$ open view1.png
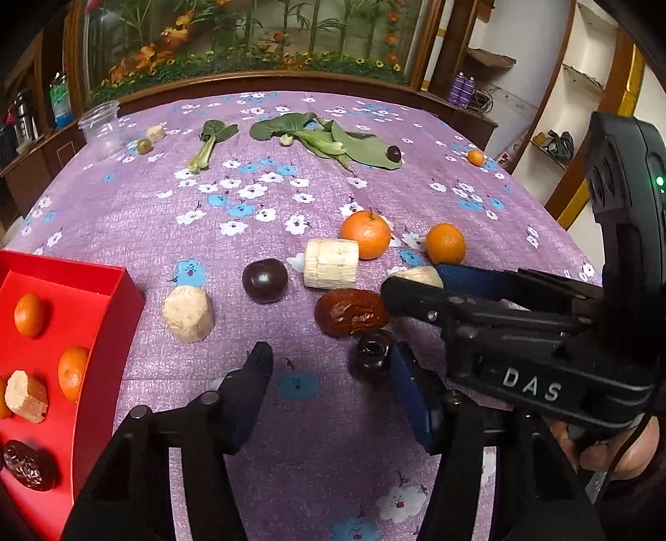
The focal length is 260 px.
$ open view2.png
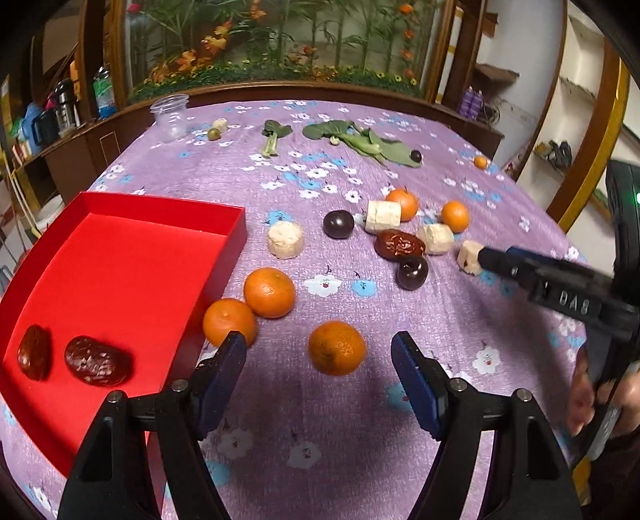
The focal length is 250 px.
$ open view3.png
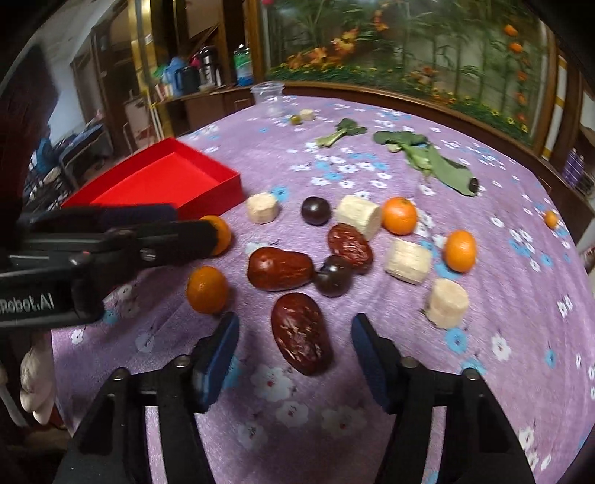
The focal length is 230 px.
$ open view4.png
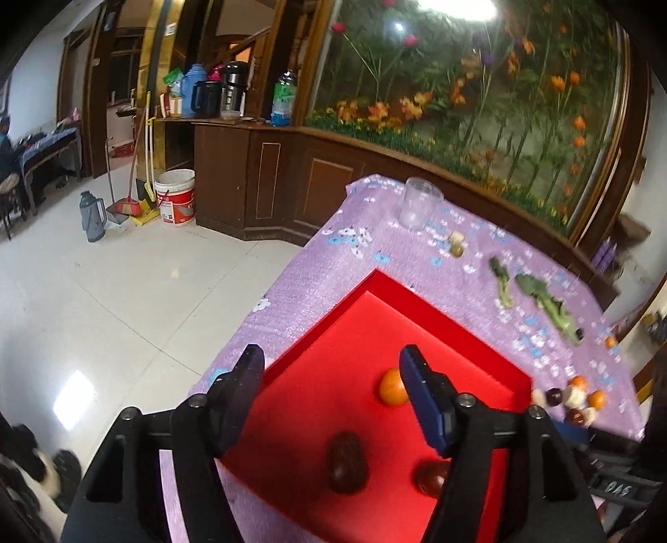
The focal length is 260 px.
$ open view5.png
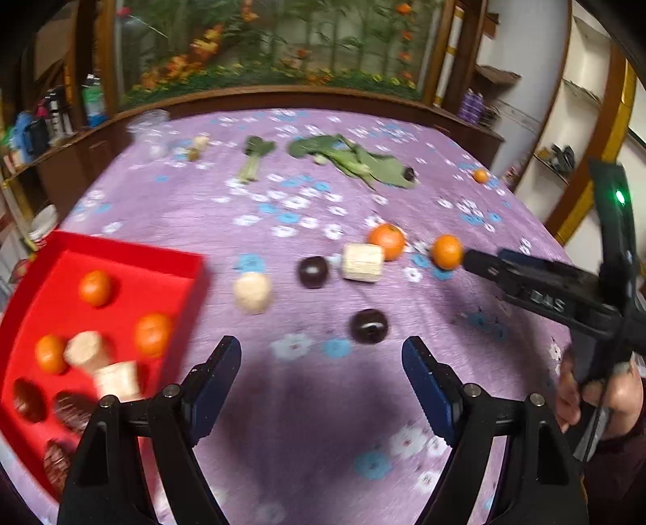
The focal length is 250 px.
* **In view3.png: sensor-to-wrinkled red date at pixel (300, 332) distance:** 12 centimeters
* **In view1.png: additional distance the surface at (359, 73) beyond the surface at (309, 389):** 87 centimeters
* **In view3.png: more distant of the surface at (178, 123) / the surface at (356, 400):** the surface at (178, 123)
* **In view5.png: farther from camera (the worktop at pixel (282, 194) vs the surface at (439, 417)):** the worktop at pixel (282, 194)
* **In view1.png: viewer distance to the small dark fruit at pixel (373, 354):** 12 centimeters
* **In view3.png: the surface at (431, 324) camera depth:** 14 centimeters
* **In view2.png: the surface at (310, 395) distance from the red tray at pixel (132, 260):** 19 centimeters
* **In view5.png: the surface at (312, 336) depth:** 18 centimeters
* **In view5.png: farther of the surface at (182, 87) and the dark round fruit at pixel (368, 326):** the surface at (182, 87)
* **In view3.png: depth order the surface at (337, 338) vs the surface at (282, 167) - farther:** the surface at (282, 167)
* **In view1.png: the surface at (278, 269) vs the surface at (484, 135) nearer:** the surface at (278, 269)
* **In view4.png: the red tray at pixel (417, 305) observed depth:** 26 centimeters
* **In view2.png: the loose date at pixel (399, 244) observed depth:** 20 centimeters
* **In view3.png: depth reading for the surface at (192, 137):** 40 centimeters
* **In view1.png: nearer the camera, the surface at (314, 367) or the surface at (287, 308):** the surface at (314, 367)
